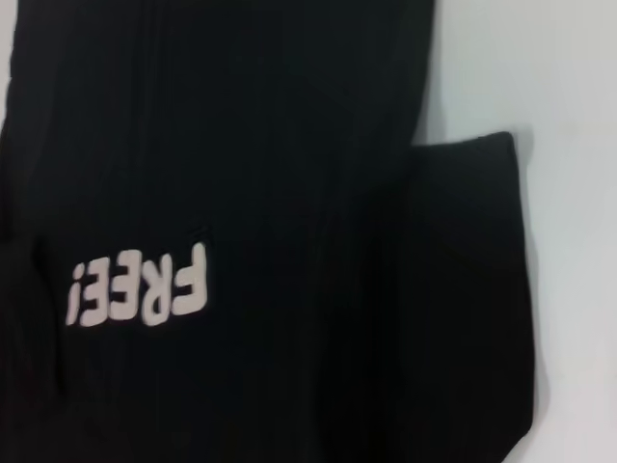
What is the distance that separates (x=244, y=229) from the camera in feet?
1.264

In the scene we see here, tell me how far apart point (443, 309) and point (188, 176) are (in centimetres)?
22.7

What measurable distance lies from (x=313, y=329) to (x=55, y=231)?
0.318 m

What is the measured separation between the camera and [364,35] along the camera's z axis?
13.90 inches

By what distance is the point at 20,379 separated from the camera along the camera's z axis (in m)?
0.523

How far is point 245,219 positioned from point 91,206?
191 millimetres

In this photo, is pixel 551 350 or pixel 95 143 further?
pixel 95 143

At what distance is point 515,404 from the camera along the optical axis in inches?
10.34

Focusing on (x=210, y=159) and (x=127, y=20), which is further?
(x=127, y=20)

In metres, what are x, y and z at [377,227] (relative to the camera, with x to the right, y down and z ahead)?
(0.035, -0.004, 0.321)

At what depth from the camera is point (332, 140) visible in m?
0.352

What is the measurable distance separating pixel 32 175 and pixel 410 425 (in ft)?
1.534

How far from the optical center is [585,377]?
9.71 inches

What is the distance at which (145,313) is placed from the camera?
43.4 cm

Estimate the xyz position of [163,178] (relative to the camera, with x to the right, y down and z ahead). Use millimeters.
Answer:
(-116, -42, 452)

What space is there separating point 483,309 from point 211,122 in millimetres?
245

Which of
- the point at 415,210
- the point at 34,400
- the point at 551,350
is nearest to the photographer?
the point at 551,350

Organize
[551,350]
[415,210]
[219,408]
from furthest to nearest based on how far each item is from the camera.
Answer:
[219,408] → [415,210] → [551,350]

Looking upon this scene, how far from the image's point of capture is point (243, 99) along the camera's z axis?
1.346 feet

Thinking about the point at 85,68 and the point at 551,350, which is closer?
the point at 551,350

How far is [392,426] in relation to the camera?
0.972 ft

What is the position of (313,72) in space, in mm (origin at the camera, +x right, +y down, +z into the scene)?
(0, -102, 373)

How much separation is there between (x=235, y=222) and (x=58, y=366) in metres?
0.223
